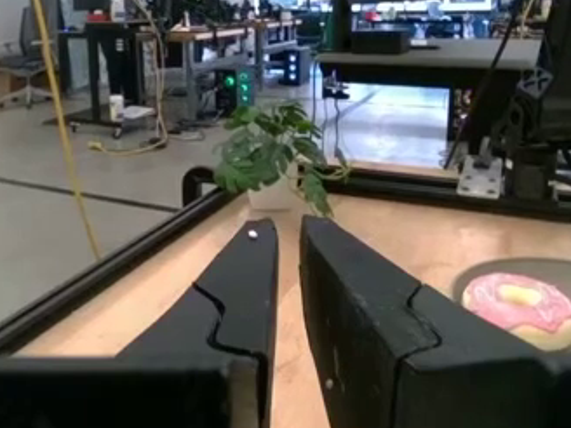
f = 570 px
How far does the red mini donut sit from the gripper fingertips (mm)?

397

